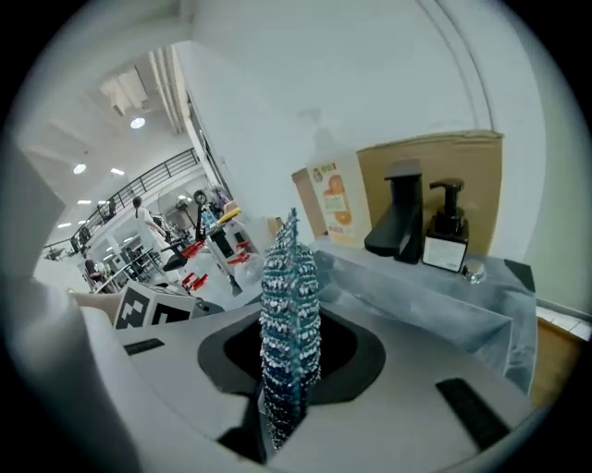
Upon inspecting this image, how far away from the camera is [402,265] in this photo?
21.4 cm

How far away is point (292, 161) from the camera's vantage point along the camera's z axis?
20.41 inches

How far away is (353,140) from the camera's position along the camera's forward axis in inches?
11.46

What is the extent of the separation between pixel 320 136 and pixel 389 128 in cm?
20.2

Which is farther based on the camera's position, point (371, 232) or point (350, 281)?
point (350, 281)

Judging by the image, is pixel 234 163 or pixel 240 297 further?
pixel 234 163

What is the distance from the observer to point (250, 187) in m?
1.120

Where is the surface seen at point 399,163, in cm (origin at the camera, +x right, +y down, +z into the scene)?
(14.9, -10.3, 16.1)

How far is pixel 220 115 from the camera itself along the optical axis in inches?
32.00

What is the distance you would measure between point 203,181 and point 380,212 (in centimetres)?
616.1

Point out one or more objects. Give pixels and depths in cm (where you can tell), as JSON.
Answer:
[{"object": "black faucet", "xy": [397, 217], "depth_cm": 15.2}, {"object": "soap bottle", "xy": [447, 235]}, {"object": "blue-silver mesh scrubber", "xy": [289, 314]}]

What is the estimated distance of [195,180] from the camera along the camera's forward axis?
179.12 inches

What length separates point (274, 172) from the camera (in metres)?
0.682

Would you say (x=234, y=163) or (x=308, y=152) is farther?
(x=234, y=163)

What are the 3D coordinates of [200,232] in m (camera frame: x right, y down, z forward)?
(-1.113, -0.024, 1.444)

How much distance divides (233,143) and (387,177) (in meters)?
1.167

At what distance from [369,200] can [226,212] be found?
2.454 m

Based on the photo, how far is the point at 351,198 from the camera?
253 mm
